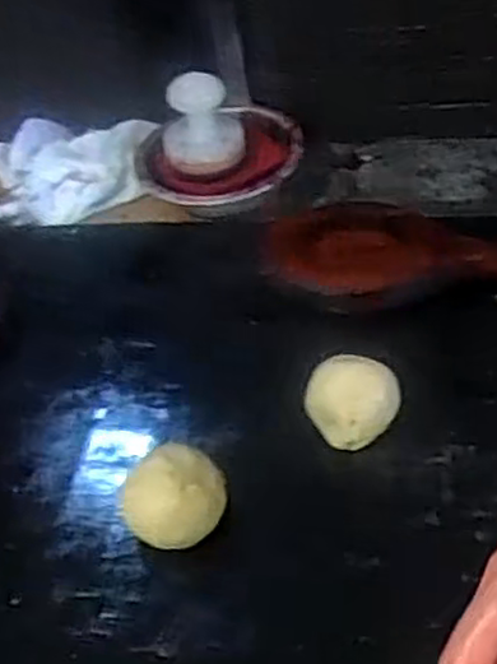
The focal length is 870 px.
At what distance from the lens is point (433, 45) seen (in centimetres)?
96.9

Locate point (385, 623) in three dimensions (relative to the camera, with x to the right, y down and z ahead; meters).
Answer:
(0.095, 0.201, 0.597)

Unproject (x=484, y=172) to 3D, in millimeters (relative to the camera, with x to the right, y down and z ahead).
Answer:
(267, -180, 956)

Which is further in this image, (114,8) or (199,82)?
(114,8)

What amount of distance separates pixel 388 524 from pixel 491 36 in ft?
1.920

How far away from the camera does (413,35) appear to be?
95.8cm

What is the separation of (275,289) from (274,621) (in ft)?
1.056

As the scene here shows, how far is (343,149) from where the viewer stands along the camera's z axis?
102.7cm

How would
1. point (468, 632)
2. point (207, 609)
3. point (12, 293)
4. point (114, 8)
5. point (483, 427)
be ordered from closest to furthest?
point (468, 632), point (207, 609), point (483, 427), point (12, 293), point (114, 8)

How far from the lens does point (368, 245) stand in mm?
841

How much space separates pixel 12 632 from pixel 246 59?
2.241 feet

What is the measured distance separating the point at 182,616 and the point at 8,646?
0.397 feet

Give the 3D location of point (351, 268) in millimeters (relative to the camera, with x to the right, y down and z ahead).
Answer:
(98, -61, 821)

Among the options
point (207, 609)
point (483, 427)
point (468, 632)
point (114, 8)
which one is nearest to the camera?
point (468, 632)

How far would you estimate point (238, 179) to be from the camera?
3.060 ft

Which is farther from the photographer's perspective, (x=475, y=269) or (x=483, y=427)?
(x=475, y=269)

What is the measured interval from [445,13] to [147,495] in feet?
2.018

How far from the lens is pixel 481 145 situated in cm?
98.4

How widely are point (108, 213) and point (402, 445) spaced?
0.470m

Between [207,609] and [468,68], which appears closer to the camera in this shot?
[207,609]

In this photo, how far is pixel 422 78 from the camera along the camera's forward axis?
102.1cm

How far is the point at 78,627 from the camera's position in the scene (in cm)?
63.1

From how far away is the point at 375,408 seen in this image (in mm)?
669
